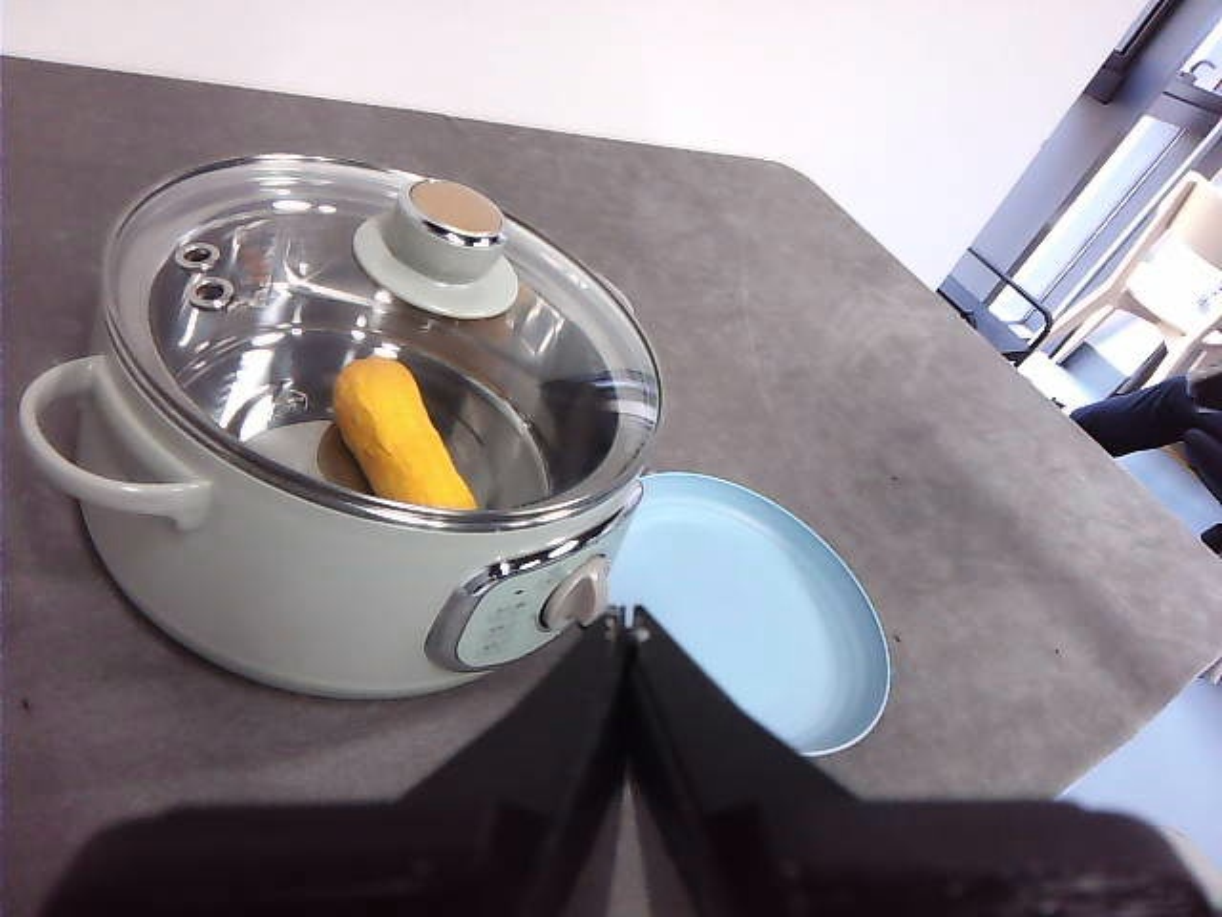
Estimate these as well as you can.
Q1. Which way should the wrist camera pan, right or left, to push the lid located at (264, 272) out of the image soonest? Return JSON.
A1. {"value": "right"}

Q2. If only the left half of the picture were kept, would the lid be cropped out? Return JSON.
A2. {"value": "no"}

